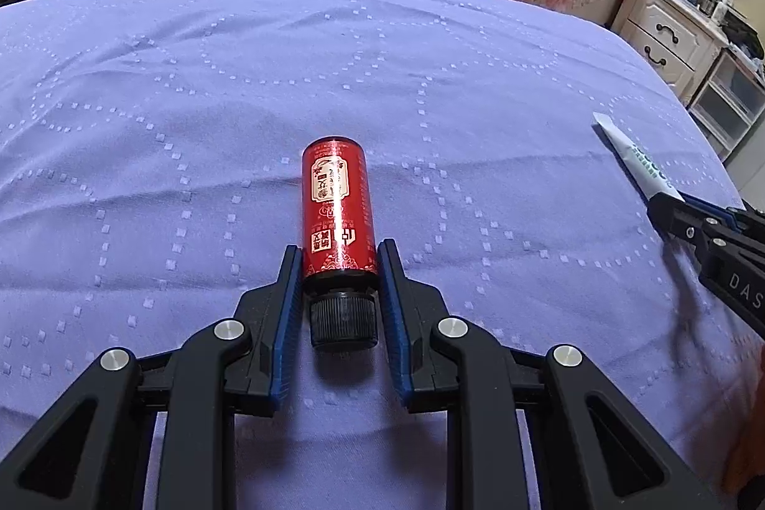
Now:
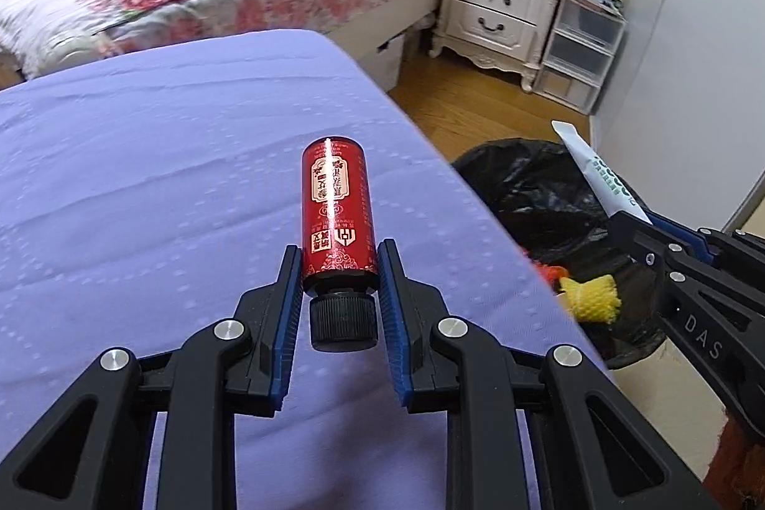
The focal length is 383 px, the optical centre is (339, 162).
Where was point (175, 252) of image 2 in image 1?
[641, 242]
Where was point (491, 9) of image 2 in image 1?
[658, 41]
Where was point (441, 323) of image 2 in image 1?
on the gripper
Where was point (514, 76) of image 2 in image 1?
hidden
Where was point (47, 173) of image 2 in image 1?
[452, 103]
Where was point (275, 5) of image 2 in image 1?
out of view
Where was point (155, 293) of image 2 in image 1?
[639, 282]
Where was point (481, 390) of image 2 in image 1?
on the gripper
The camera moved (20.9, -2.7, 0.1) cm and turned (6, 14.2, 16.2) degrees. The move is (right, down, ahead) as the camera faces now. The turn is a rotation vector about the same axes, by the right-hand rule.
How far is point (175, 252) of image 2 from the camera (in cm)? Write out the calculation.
In image 1: (641, 242)
Lens distortion: too large to triangulate
Estimated depth ~ 18.0 cm
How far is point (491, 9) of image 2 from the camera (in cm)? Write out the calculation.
In image 1: (658, 41)
Lens distortion: too large to triangulate
Estimated depth ~ 153.3 cm
